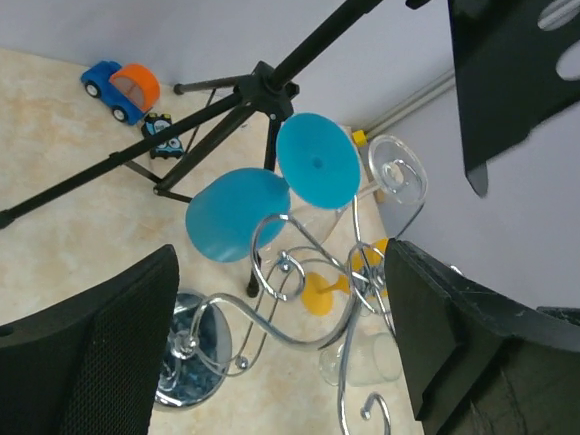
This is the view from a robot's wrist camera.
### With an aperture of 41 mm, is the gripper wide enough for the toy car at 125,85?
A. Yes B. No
B. No

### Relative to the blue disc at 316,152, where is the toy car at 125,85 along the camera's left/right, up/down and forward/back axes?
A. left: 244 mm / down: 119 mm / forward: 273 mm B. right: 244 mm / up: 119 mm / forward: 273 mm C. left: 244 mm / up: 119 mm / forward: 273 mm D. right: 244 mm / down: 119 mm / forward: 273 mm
C. left: 244 mm / up: 119 mm / forward: 273 mm

